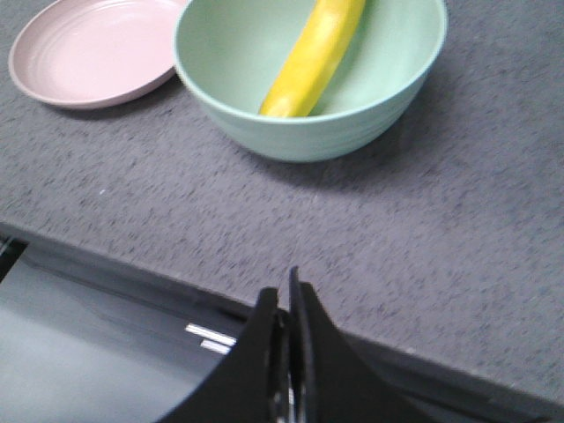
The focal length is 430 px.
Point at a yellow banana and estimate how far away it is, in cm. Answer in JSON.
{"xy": [318, 52], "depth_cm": 34.4}
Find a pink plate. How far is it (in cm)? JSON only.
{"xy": [86, 53], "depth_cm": 46.1}
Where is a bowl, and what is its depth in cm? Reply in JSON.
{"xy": [233, 44], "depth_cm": 38.1}
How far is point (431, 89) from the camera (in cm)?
39.3
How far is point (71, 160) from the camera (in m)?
0.39
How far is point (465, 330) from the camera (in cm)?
28.1
